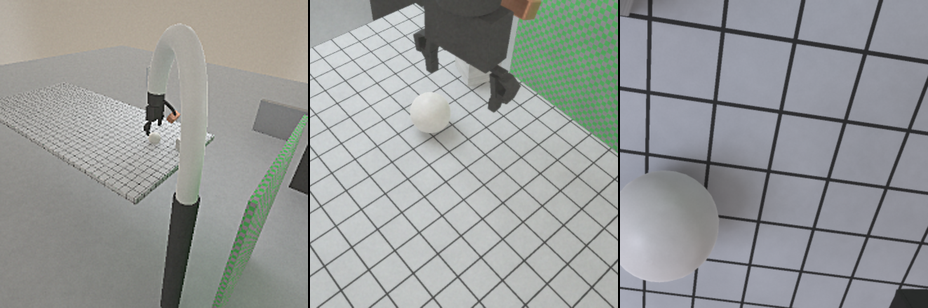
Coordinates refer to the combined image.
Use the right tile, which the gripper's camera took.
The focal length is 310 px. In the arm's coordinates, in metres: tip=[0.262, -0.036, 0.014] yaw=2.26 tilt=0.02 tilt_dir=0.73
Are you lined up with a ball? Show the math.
Ball: at (662, 226)
Going straight down, the gripper lands at: (745, 175)
Offset right in the image ≈ -0.036 m
Offset up in the image ≈ 0.000 m
Image right, in the arm's axes = (cos(yaw), sin(yaw)) = (cos(2.26), sin(2.26)) = (-0.636, 0.772)
Image up, in the arm's axes = (-sin(yaw), cos(yaw)) = (-0.772, -0.636)
Move = offset right × image right + offset up × image up = -0.036 × (-0.636, 0.772) + 0.000 × (-0.772, -0.636) = (0.023, -0.028) m
New position = tip + move = (0.262, -0.036) + (0.023, -0.028) = (0.285, -0.064) m
Distance to move = √(0.023² + (-0.028)²) = 0.036 m
Lined up (within 0.02 m)? 0.036 ≥ 0.02, so no
